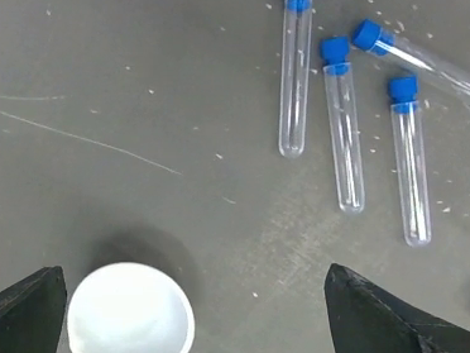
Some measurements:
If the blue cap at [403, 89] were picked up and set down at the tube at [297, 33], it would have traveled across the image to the left.
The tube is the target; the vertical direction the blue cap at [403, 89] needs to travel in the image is up.
